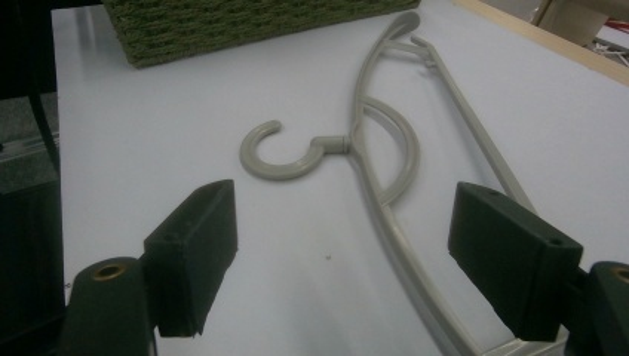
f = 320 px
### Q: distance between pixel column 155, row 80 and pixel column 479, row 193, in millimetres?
314 mm

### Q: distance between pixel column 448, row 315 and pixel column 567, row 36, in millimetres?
2078 mm

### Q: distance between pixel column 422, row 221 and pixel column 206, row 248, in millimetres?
167 mm

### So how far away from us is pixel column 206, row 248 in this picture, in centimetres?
7.8 cm

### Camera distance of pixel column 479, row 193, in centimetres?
9.1 cm

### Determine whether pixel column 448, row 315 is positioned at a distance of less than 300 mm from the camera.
yep

